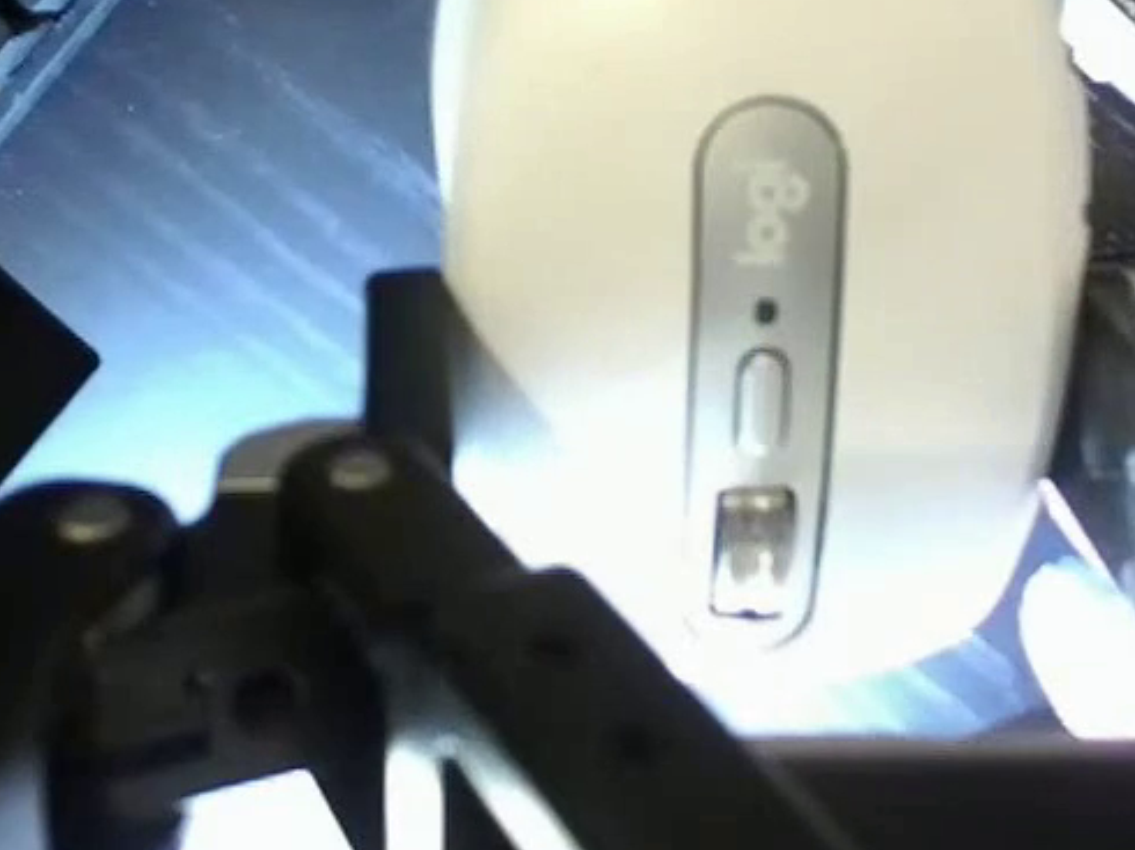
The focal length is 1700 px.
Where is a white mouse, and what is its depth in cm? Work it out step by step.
Position in the image: (753, 91)
Opposite edges: (445, 210), (1087, 164)
Apparent size = √((1087 - 445)² + (210 - 164)²) = 644 px
True size ≈ 5.8 cm
Distance = focal length × true size / apparent size = 1700 × 5.8 / 644 = 15.3 cm
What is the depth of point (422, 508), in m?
0.119
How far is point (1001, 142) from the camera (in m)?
0.148
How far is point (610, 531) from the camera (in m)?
0.158
